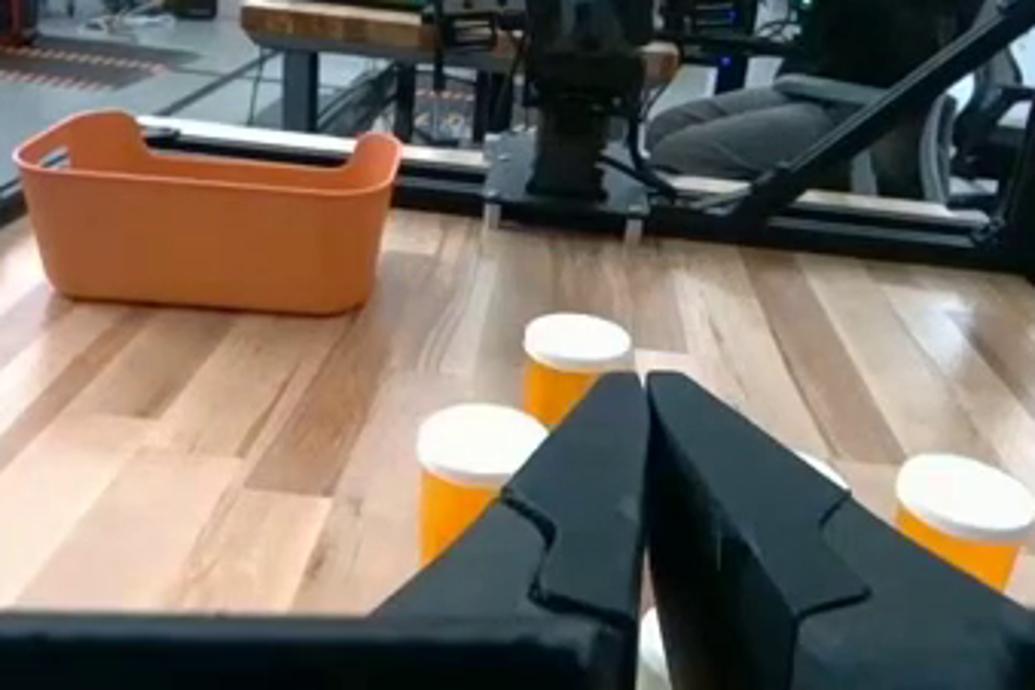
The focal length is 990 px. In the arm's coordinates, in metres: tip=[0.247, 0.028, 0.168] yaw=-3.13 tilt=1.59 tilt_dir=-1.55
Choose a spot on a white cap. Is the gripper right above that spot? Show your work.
White cap: pixel (966, 499)
Going straight down, the gripper lands: below the picture
Error right in the picture ≈ 0.134 m
Error up in the picture ≈ 0.189 m
Picture right, in the arm's axes = (cos(yaw), sin(yaw)) = (cos(-3.13), sin(-3.13)) = (-1.000, -0.012)
Picture up, in the arm's axes = (-sin(yaw), cos(yaw)) = (0.012, -1.000)
Move = error right × picture right + error up × picture up = 0.134 × (-1.000, -0.012) + 0.189 × (0.012, -1.000) = (-0.132, -0.191) m
Target = tip + move = (0.247, 0.028) + (-0.132, -0.191) = (0.115, -0.163) m
Distance to move = √((-0.132)² + (-0.191)²) = 0.232 m
Lined up (within 0.02 m)? 0.232 ≥ 0.02, so no
